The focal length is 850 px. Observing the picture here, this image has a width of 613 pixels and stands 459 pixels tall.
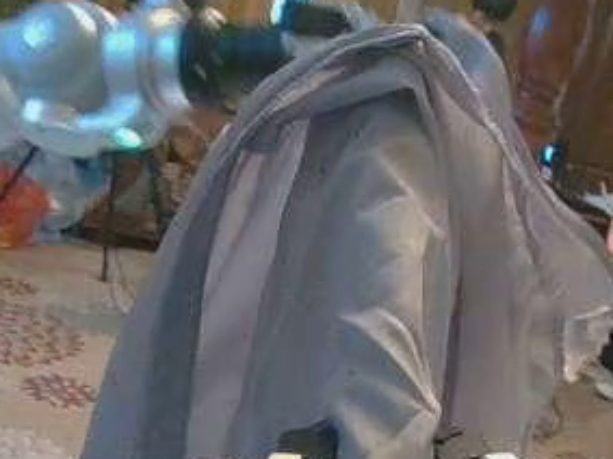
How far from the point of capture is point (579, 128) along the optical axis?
199.63 inches

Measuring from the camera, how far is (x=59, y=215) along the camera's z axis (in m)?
3.854

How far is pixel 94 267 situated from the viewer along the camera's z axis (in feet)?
12.006

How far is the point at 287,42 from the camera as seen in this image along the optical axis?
529 mm

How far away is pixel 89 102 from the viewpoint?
22.84 inches

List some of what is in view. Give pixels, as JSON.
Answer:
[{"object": "cloth", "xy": [345, 291]}]

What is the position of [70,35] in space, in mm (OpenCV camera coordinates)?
(-157, -129, 575)

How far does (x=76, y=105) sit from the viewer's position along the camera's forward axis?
1.910 feet

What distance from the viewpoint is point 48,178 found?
382.2 cm

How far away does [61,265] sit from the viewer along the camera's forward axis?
3.573m

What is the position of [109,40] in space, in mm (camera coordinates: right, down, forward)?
(-131, -126, 574)
